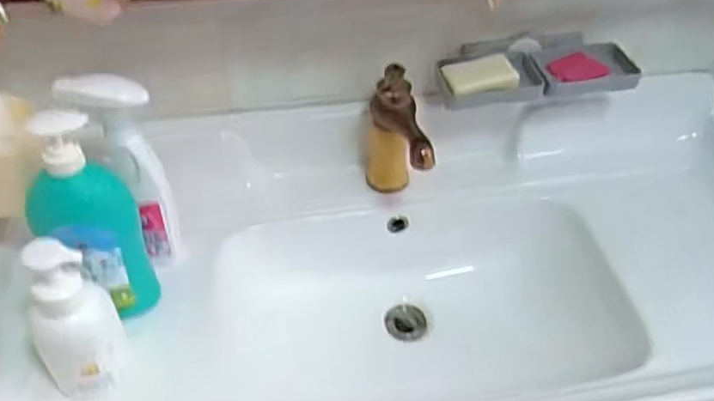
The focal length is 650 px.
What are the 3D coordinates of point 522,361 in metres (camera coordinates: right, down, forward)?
(0.224, 0.217, 0.882)

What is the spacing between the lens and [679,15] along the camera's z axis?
0.982 m

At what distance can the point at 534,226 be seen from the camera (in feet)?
2.927

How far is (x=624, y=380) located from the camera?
0.790m

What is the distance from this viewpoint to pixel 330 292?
0.942 meters

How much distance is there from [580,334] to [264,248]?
1.426ft

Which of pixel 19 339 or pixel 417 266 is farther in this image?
pixel 417 266

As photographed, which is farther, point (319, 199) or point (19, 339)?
point (319, 199)

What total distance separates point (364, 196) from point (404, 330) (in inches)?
8.02

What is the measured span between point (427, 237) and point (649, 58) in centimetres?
47.3

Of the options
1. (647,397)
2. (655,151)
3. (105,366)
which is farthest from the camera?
(655,151)

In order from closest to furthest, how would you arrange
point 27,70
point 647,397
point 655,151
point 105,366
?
point 105,366
point 647,397
point 27,70
point 655,151

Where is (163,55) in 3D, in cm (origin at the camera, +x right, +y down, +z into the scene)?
(-26.9, -20.2, 90.8)

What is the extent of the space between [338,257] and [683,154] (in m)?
0.553

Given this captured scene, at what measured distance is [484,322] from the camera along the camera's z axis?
91.1 cm

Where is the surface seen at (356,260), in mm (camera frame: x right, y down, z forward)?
(-1, 87, 945)

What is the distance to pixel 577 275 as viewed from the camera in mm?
854

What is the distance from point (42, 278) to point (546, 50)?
75.2cm

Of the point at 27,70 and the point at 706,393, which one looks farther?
the point at 27,70

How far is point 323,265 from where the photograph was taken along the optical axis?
93.9cm

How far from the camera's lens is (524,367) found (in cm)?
88.1

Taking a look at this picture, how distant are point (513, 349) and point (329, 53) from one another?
0.479 m

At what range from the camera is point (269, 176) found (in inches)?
35.79
